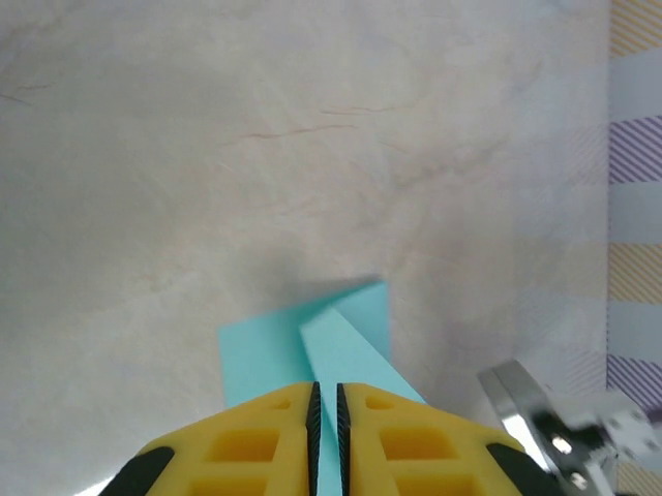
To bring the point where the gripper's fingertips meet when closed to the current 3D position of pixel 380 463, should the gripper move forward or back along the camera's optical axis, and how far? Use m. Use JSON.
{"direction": "back", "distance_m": 0.035}

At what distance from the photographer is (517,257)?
1.103 feet

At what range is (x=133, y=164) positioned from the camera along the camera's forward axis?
127mm

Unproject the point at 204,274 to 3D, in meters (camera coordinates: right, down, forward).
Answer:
(-0.043, 0.009, 0.145)

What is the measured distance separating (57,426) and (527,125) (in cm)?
36.7

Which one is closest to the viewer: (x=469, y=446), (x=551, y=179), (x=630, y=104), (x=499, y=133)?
(x=469, y=446)

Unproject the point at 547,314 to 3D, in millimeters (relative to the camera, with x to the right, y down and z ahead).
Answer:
(216, 64, 392)

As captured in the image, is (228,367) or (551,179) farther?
(551,179)

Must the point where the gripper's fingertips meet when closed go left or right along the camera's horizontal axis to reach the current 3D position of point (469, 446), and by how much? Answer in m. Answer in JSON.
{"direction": "right", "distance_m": 0.021}

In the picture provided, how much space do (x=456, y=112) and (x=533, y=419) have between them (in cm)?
18.2

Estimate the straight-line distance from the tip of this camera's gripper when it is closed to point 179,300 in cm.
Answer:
7.1

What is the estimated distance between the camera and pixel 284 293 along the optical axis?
0.17 meters

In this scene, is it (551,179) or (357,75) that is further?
(551,179)

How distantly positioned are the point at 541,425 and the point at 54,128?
0.21 meters

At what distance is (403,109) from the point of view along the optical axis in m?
0.22

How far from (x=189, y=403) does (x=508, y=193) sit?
0.28 meters

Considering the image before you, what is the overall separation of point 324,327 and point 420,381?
0.309 ft

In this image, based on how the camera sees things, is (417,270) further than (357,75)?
Yes

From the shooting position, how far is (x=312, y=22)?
6.85 inches

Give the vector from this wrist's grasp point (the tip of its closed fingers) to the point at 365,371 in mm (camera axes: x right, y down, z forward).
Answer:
(19, 24, 103)

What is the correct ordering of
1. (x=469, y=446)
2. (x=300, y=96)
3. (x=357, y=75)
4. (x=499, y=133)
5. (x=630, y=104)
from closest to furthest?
(x=469, y=446) < (x=300, y=96) < (x=357, y=75) < (x=499, y=133) < (x=630, y=104)

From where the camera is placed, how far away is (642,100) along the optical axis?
1.831 ft

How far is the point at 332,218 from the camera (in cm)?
18.7

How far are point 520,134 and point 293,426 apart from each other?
33.4cm

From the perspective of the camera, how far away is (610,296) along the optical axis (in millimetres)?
617

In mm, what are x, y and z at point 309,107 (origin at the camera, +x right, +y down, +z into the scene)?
(-7, -61, 175)

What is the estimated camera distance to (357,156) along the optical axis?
0.20 meters
